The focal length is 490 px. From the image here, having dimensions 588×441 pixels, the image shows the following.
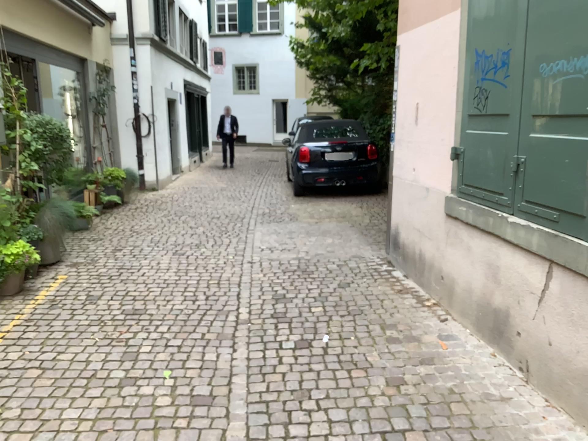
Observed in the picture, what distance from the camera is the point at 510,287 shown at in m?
2.88

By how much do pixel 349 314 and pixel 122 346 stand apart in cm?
164

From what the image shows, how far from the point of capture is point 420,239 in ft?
13.9

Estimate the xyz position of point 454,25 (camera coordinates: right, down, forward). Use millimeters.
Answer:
(1152, -1359, 3434)

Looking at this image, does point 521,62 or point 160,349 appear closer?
point 521,62

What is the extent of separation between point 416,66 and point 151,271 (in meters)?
3.06

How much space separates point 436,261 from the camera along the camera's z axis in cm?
392

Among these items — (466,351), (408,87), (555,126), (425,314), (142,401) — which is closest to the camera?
(555,126)

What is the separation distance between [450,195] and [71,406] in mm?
2788

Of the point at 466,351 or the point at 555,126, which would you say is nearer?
the point at 555,126

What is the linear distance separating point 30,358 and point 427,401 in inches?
93.5

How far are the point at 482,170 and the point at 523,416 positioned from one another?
4.82ft

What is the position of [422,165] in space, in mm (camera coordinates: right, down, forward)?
(1110, -460, 4105)

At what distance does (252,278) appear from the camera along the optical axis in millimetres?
4668

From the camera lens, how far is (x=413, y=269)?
4.43 metres

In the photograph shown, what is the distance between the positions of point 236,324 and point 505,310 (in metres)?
1.83

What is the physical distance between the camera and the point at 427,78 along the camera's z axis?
12.9 ft

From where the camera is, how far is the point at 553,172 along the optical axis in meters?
2.47

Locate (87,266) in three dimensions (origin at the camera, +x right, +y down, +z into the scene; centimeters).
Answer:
(-200, 45, 489)

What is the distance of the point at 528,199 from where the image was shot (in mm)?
2688

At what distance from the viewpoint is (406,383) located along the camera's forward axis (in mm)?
2771

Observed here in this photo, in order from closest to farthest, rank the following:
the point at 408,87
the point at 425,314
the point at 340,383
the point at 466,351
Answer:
the point at 340,383 → the point at 466,351 → the point at 425,314 → the point at 408,87

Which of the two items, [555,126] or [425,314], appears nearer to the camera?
[555,126]
